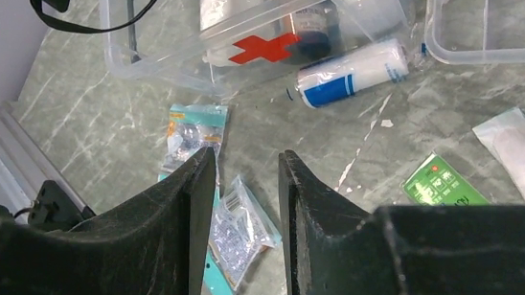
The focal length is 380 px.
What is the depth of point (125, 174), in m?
0.43
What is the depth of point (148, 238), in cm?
6.3
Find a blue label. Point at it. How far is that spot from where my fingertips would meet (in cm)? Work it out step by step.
Where the fingertips would meet: pixel (253, 153), depth ~ 14.9 cm
Blue label: pixel (329, 92), depth ~ 29.3 cm
Ahead = object depth - fingertip depth = 29.3 - 14.9 = 14.4 cm
Right of the fingertips ~ 5.6 cm
Down from the fingertips ~ -3.1 cm
Straight-line distance = sqrt(ahead**2 + right**2 + down**2) = sqrt(14.4**2 + 5.6**2 + (-3.1)**2) = 15.8 cm
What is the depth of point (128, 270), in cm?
5.2
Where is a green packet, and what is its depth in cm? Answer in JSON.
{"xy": [436, 185], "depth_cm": 24.8}
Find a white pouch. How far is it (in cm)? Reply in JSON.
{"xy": [508, 135], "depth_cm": 24.4}
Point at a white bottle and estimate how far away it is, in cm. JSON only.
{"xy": [372, 8], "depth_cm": 24.3}
